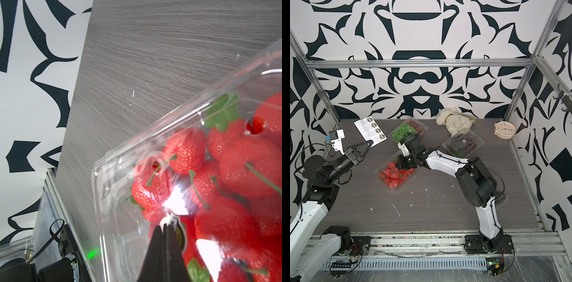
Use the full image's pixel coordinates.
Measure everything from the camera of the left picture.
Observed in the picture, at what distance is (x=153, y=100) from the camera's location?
23.2cm

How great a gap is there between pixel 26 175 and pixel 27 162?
43mm

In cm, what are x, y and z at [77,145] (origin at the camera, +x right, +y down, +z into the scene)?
(-15.4, 1.0, 42.5)

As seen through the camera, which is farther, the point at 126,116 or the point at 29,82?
the point at 29,82

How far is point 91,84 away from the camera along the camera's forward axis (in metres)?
0.386

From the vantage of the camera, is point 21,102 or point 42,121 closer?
point 21,102

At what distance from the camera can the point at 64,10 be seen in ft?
1.431

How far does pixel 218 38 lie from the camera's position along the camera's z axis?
162mm

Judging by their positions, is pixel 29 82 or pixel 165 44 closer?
pixel 165 44

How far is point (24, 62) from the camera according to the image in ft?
1.447

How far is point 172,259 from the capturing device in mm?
64

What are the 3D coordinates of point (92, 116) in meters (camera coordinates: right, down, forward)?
(-0.103, -0.050, 0.372)

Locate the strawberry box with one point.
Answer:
[265,170]

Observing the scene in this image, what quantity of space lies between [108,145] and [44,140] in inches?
12.80

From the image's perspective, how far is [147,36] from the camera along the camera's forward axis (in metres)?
0.251

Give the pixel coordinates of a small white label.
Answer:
(169,218)

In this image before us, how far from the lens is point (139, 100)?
0.842 feet

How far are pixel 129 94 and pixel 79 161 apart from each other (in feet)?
0.720

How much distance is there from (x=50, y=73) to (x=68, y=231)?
391mm
